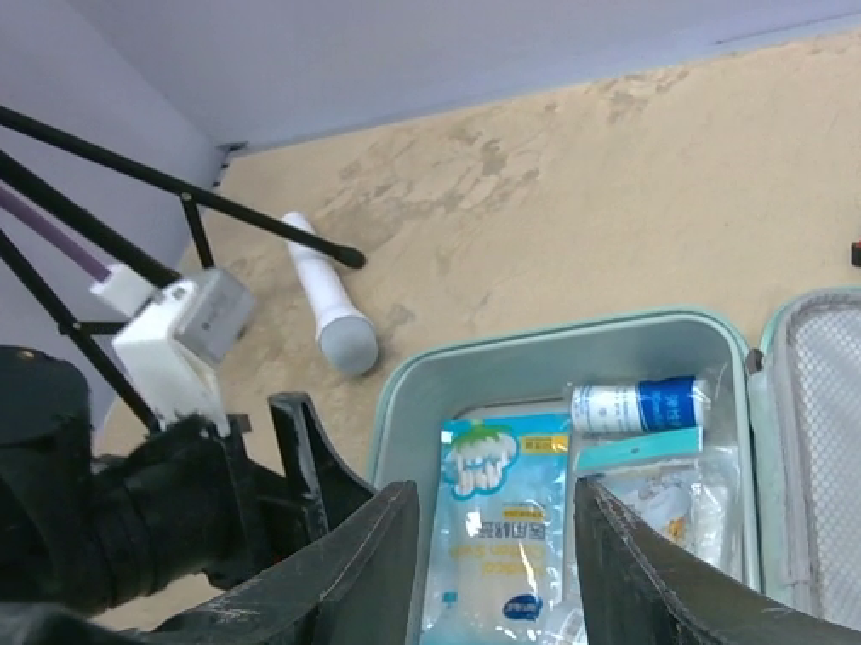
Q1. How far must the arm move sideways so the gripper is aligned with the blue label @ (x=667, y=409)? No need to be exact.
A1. right: 100mm

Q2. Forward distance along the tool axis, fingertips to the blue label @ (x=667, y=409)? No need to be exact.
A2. 173mm

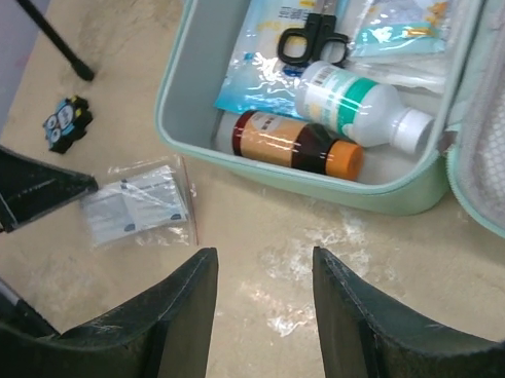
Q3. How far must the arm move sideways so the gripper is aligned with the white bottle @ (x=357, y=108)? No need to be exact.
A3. right: 63mm

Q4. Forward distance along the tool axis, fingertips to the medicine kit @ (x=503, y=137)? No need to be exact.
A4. 70mm

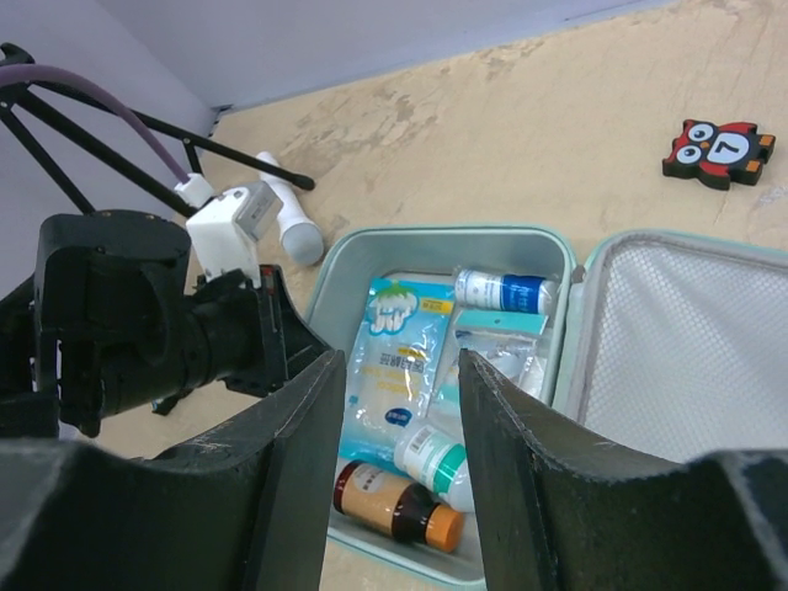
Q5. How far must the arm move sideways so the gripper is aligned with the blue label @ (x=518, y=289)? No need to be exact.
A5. right: 94mm

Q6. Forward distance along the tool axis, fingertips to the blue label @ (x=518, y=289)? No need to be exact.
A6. 178mm

